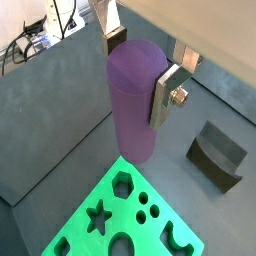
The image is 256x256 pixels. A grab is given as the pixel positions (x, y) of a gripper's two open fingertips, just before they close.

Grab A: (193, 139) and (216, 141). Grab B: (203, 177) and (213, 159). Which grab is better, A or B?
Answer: B

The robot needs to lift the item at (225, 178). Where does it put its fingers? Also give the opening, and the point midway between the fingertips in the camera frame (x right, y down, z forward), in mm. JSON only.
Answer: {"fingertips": [[210, 181], [225, 166]], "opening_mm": 58, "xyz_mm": [234, 85, 391]}

